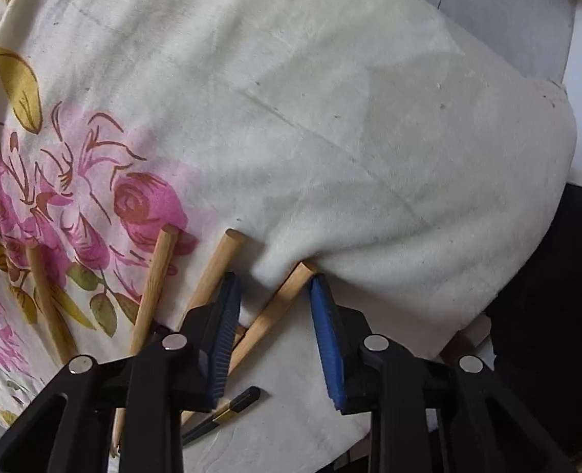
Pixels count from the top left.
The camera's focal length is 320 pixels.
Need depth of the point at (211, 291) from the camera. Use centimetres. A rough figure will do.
12 centimetres
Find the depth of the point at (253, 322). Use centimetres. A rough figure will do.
13 centimetres
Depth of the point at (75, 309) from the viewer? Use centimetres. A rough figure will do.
14 centimetres
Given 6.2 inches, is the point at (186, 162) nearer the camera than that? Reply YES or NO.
YES
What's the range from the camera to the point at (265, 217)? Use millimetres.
115 millimetres
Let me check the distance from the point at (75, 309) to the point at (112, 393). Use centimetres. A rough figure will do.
11 centimetres
